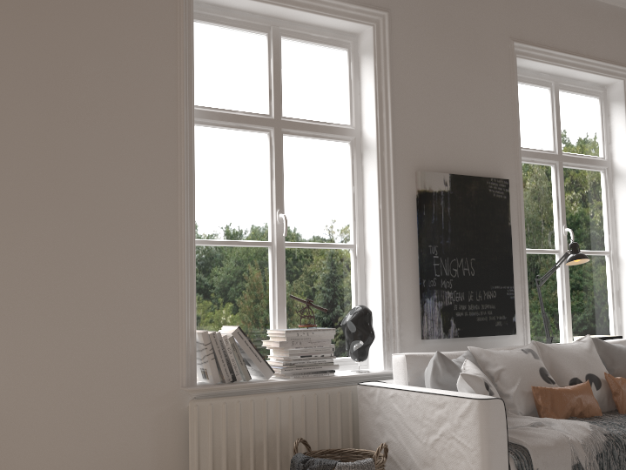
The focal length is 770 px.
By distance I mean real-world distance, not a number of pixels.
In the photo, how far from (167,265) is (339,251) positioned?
109 cm

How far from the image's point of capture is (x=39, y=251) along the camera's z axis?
3.11 m

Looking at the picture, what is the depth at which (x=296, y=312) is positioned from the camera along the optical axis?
3.80 meters

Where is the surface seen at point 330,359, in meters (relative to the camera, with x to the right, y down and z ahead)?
(0.09, 0.61, 3.80)

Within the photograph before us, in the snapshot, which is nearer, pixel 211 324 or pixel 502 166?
pixel 211 324

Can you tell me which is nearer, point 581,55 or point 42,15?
point 42,15

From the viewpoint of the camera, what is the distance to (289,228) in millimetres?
4002

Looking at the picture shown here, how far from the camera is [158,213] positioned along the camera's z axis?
340 centimetres

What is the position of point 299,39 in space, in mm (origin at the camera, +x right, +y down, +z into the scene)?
(-70, -1045, 4123)

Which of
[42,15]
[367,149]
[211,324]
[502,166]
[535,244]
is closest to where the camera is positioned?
[42,15]

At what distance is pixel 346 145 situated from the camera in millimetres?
4249

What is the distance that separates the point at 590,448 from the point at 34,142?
8.65 ft

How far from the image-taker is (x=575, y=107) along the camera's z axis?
5331 mm

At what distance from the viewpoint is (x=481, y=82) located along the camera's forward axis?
15.0 feet

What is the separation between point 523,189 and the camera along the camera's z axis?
497cm

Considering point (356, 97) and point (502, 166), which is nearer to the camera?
point (356, 97)

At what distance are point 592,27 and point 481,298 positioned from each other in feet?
7.01

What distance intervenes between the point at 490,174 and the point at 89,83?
93.4 inches

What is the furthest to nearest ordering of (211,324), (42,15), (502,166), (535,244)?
(535,244), (502,166), (211,324), (42,15)

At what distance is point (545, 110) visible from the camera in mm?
5157

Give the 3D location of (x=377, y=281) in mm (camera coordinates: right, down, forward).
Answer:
(341, 247, 4095)

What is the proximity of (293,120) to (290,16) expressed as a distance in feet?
1.77

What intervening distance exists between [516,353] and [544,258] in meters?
1.33
